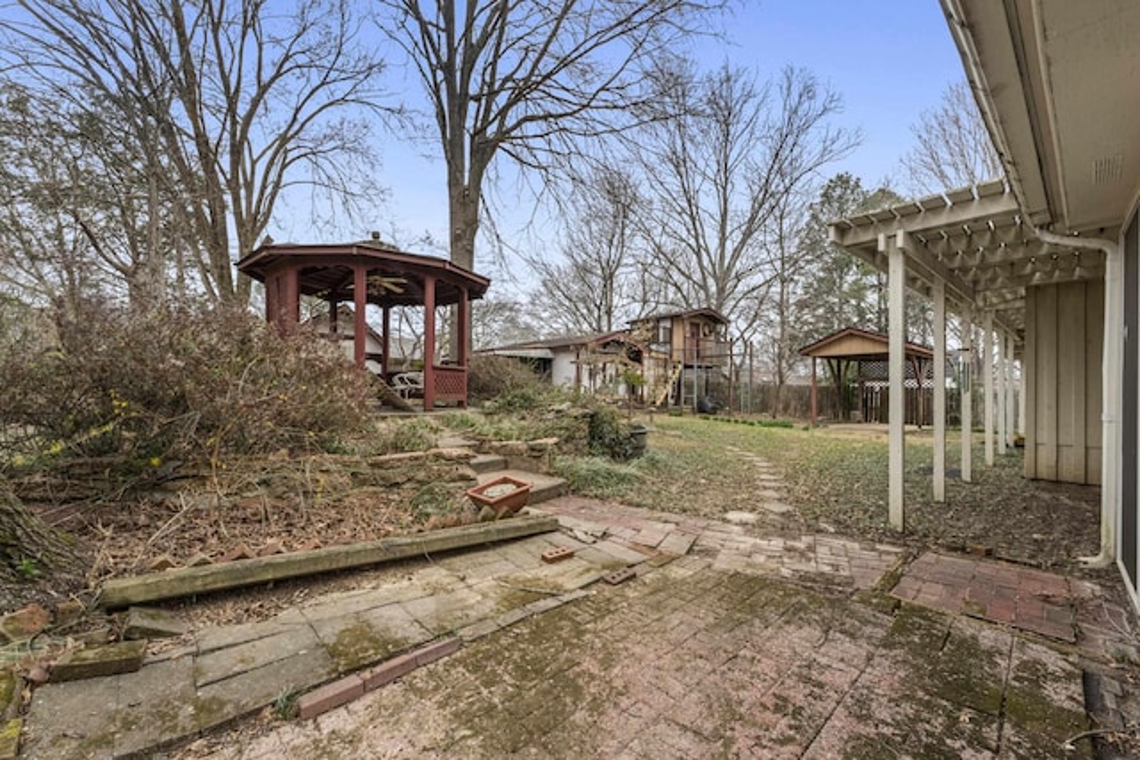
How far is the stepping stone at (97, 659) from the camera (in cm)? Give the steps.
Edges: (48, 668), (145, 654)
Actual span ≈ 34.9 cm
Span in the image = √((145 - 48)² + (668 - 654)²) = 98 px
Focal length ≈ 490 px
Distance = focal length · actual span / span in the image = 490 · 34.9 / 98 = 174.5 cm
